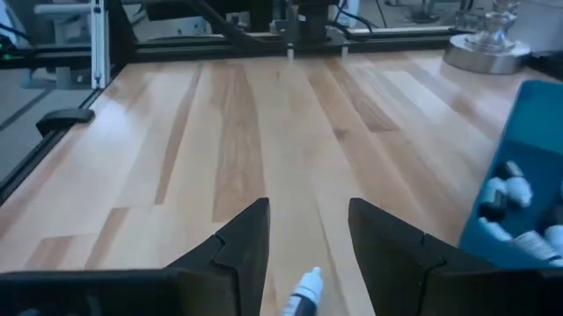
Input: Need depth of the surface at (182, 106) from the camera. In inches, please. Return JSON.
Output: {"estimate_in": 15.5}
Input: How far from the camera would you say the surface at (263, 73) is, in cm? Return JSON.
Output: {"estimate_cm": 49.0}
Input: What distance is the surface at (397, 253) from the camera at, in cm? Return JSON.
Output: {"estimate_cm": 7.0}
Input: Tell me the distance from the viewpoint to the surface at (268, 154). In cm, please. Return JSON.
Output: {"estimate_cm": 30.4}
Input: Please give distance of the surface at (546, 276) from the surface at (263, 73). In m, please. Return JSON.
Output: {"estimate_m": 0.487}
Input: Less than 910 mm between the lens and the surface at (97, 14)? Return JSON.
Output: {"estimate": true}
